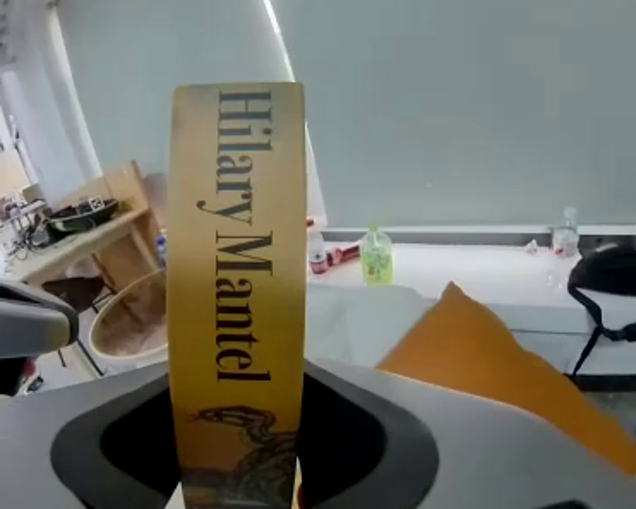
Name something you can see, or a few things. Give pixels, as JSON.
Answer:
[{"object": "orange cushion", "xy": [515, 374]}]

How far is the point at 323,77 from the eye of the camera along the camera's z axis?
0.759 meters

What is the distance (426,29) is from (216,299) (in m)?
0.895

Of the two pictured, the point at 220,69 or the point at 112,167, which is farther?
the point at 112,167

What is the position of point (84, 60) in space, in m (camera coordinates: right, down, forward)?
(-1.494, -1.296, 0.990)

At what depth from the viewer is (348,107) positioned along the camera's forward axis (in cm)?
79.0

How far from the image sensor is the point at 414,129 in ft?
2.506

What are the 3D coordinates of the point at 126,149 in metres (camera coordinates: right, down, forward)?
(-1.213, -0.668, 1.281)

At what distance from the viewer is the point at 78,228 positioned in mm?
1016

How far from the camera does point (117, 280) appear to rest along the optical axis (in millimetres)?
1639

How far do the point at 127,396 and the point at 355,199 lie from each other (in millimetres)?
964

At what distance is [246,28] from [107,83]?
1.096 m

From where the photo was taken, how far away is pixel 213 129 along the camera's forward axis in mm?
68

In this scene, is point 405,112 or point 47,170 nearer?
point 405,112

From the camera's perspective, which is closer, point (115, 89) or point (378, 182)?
point (378, 182)

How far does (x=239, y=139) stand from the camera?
0.071 metres

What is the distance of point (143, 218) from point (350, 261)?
1.105 metres

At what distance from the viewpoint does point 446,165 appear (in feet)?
2.591
